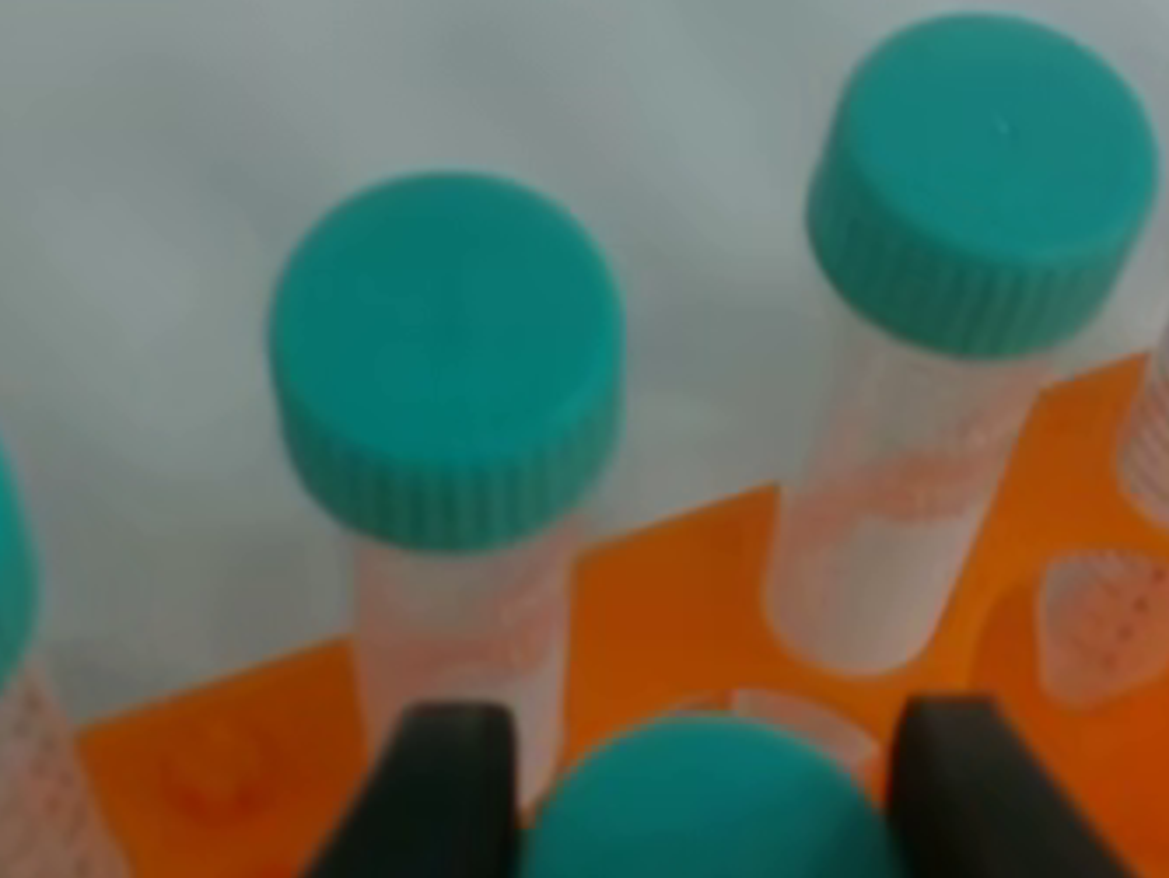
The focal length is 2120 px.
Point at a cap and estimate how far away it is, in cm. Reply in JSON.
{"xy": [981, 201], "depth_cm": 13.9}
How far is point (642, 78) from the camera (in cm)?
31.4
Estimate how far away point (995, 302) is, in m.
0.140
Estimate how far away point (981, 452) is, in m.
0.163
